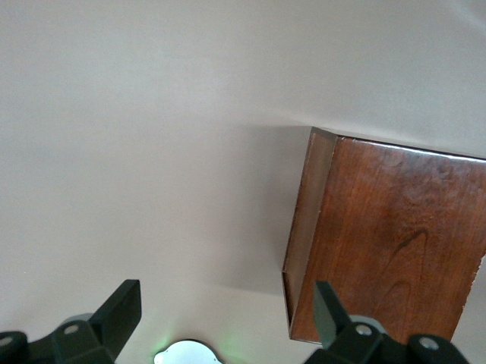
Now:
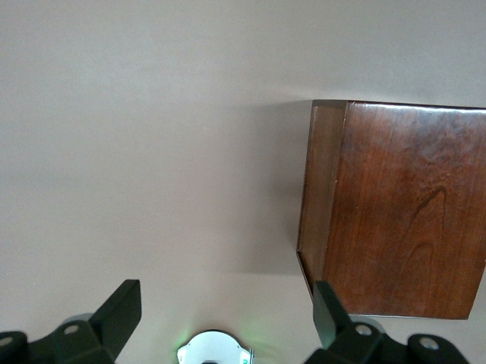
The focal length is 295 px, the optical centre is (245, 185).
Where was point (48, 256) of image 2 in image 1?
[40, 248]
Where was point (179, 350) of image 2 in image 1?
[156, 356]
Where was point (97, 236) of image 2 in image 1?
[90, 234]
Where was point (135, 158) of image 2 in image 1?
[135, 164]
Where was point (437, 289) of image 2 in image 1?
[412, 329]
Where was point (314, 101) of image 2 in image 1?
[312, 128]
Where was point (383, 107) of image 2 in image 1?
[372, 145]
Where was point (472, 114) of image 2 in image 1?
[459, 161]
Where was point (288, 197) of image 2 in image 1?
[279, 218]
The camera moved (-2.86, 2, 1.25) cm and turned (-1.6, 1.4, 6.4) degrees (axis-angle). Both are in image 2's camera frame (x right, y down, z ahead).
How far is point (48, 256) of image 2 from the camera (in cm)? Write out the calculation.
Match in image 1: (40, 248)
Lens distortion: small
Corrected for the turn = (40, 248) rotated by (1.6, -1.4, -6.4) degrees = (39, 263)
Disparity in x = 39 - 48 = -9 px, too small to triangulate
Estimated depth ≈ 69.6 cm
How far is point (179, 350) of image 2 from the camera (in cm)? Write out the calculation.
Match in image 1: (156, 356)
Lens distortion: small
Corrected for the turn = (156, 356) rotated by (1.6, -1.4, -6.4) degrees = (169, 355)
Disparity in x = 169 - 179 = -10 px
Pixels from centre = 169 - 245 = -76 px
Depth = (focal length * move right - pixels from centre * move ahead) / disparity = (295 * (-2.86) - (-76) * 1.25) / (-10) = (-843.7 - (-95)) / (-10) = -748.7 / (-10) = 74.9 cm
